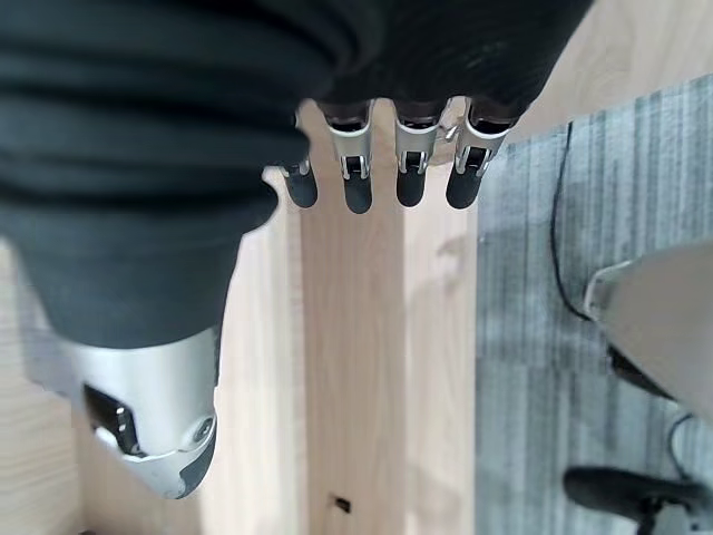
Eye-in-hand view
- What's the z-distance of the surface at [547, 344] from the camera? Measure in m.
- It's roughly 0.566 m from the lens.
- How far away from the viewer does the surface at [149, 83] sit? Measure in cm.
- The depth is 4.1 cm.
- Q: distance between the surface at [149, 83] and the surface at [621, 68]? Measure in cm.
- Close to 48.0 cm.
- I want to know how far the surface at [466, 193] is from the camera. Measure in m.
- 0.177 m or so.
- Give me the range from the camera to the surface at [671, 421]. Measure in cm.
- 48.7 cm from the camera.
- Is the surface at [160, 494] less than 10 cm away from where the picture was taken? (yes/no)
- yes
